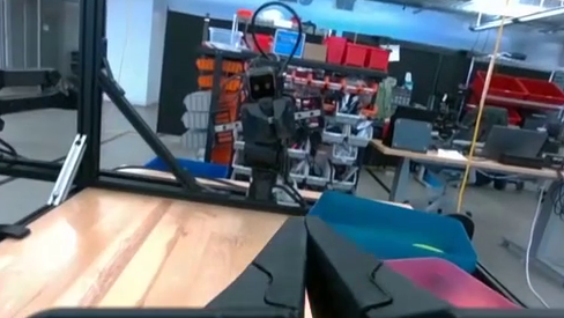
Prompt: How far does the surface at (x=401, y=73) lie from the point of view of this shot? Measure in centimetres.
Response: It's 444 centimetres away.

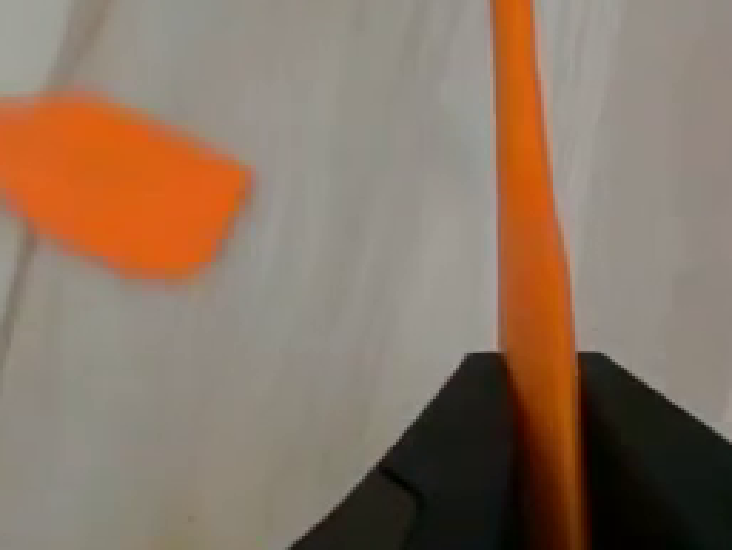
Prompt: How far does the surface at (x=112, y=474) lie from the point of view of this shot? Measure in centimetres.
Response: It's 24 centimetres away.

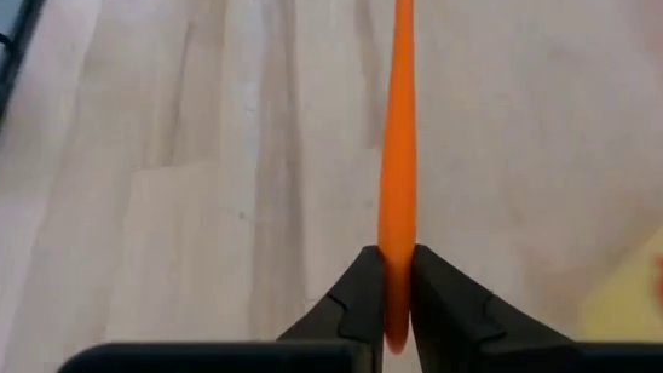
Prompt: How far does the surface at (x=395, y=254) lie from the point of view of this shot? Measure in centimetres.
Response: It's 10 centimetres away.

